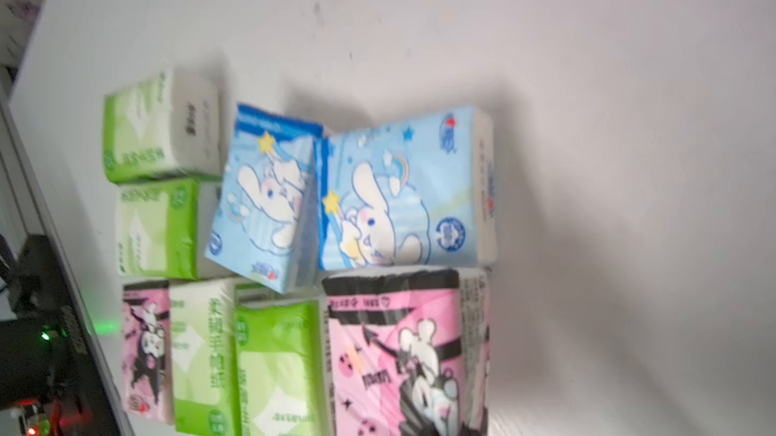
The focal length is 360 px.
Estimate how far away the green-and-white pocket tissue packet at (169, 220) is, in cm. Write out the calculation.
True size ~ 4.8 cm
Edges: (166, 180), (175, 278)
Apparent size = sqrt((175 - 166)**2 + (278 - 180)**2) = 98 px
Distance from the camera = focal length * true size / apparent size = 360 * 4.8 / 98 = 17.6 cm
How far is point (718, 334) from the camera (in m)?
0.11
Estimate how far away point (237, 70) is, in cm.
20.1
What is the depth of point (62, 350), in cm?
26.9
